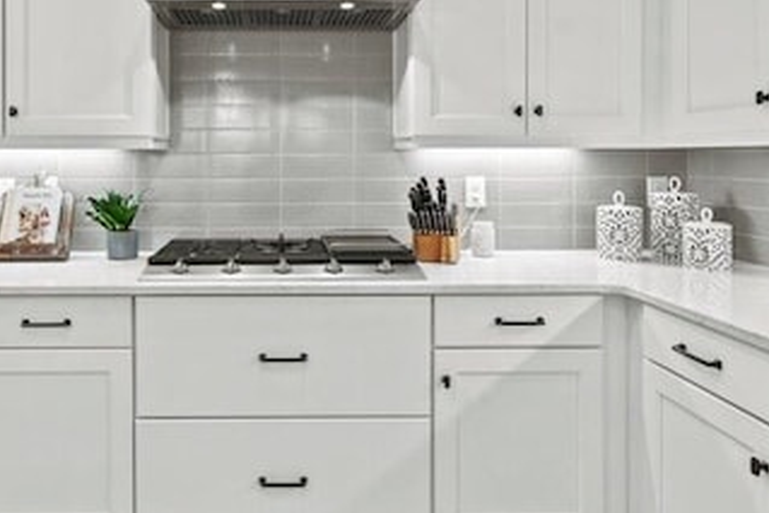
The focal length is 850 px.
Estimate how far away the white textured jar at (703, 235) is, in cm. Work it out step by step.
Edge pixels: (707, 206), (707, 269)
Physical span ≈ 20.0 cm
Span in pixels = 269 - 206 = 63 px
Depth = focal length · physical span / span in pixels = 850 · 20.0 / 63 = 269.8 cm
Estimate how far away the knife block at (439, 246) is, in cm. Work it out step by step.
Edge pixels: (412, 247), (460, 249)
Physical span ≈ 16.3 cm
Span in pixels = √((460 - 412)² + (249 - 247)²) = 48 px
Depth = focal length · physical span / span in pixels = 850 · 16.3 / 48 = 288.6 cm
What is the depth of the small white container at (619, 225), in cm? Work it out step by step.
Edge pixels: (618, 190), (618, 260)
Physical span ≈ 24.4 cm
Span in pixels = 260 - 190 = 70 px
Depth = focal length · physical span / span in pixels = 850 · 24.4 / 70 = 296.3 cm
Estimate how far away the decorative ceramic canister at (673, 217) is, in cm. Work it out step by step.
Edge pixels: (673, 175), (673, 263)
Physical span ≈ 29.3 cm
Span in pixels = 263 - 175 = 88 px
Depth = focal length · physical span / span in pixels = 850 · 29.3 / 88 = 283.0 cm
